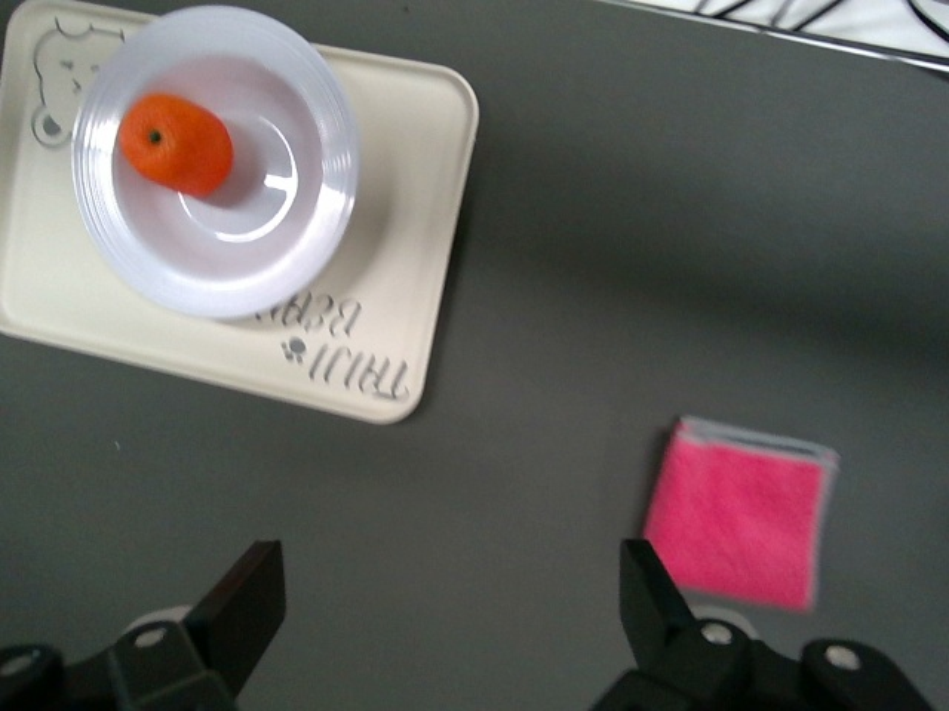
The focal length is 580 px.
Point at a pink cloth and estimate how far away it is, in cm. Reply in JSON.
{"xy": [734, 511], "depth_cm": 41.0}
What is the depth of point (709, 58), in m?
0.408
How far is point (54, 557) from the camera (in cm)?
48.7
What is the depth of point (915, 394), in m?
0.409
